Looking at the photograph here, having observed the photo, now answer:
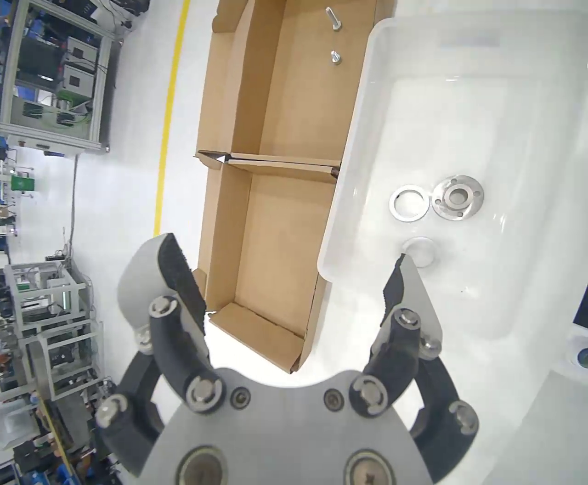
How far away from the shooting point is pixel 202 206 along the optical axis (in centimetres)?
158.2

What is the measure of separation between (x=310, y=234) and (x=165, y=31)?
8.134 feet

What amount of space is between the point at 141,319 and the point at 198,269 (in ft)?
2.116

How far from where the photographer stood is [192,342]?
7.7 cm

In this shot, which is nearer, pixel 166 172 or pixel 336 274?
pixel 336 274

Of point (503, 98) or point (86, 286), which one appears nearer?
point (503, 98)

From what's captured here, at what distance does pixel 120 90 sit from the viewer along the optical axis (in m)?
2.128

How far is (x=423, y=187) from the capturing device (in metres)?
0.291

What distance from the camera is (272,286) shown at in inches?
17.29

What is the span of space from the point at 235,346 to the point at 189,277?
0.463 meters

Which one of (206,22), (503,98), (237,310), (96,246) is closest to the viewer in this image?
(503,98)

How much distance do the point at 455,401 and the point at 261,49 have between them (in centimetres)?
51.8

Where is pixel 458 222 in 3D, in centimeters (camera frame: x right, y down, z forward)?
(22.1, -3.0, 27.4)

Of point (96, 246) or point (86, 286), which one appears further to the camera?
point (86, 286)

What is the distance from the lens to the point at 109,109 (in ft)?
7.454

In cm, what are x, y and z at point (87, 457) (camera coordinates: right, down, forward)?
(-249.2, 264.2, 237.0)

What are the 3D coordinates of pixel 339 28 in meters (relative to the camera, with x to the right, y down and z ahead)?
(0.083, -0.345, 0.327)

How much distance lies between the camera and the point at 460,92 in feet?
0.856

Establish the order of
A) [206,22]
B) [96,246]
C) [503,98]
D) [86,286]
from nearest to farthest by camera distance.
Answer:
[503,98] → [206,22] → [96,246] → [86,286]

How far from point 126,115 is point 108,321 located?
8.001 feet

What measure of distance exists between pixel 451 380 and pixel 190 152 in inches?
73.96

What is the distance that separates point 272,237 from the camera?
430 mm

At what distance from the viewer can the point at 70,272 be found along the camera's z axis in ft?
10.353
